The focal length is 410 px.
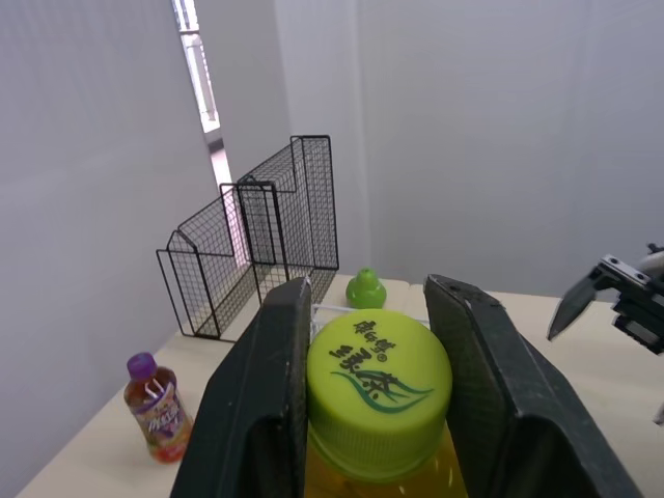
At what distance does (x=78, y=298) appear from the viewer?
71.9 cm

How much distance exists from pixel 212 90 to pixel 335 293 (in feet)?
1.86

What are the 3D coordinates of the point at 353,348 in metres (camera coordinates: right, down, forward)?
(0.004, 0.020, 0.083)

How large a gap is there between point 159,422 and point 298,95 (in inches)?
29.77

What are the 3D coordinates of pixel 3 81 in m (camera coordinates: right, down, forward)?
(-0.472, -0.240, 0.575)

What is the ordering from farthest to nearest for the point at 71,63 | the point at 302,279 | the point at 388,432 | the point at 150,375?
the point at 71,63 → the point at 150,375 → the point at 302,279 → the point at 388,432

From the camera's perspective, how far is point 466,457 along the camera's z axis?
71mm

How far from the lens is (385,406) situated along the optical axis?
7.2cm

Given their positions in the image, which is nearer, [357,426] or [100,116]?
[357,426]

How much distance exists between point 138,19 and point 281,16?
0.28 metres

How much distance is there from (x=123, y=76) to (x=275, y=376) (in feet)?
2.82

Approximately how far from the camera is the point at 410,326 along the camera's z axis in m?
0.09

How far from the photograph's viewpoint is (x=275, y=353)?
0.07 metres

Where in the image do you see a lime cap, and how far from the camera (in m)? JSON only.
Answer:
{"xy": [379, 379], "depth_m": 0.077}

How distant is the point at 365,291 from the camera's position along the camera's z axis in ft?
2.37

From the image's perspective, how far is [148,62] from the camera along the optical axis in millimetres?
798

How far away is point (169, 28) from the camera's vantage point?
0.83 meters

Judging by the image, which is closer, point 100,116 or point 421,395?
point 421,395
